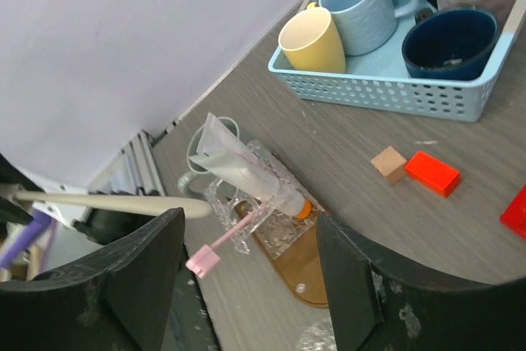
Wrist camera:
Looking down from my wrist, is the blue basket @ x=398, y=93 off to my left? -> no
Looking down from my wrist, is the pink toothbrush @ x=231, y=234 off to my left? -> yes
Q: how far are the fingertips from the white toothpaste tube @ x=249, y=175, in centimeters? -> Around 17.3 centimeters, I'd say.
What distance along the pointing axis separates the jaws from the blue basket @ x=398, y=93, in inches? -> The blue basket @ x=398, y=93 is 9.6 inches ahead.
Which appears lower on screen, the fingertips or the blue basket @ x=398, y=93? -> In the image, the fingertips appear lower than the blue basket @ x=398, y=93.
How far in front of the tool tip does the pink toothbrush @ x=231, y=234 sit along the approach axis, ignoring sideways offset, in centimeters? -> I'd say 9.5 centimeters.
